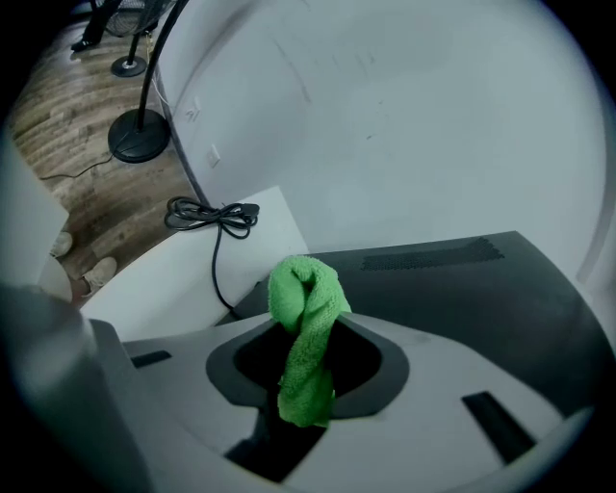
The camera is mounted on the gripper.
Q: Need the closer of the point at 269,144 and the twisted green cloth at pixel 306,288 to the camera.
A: The twisted green cloth at pixel 306,288.
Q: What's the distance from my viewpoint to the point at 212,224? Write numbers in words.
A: Nine inches.
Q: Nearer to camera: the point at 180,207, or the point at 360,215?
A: The point at 180,207.
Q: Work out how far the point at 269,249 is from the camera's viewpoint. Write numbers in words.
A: Fourteen inches.
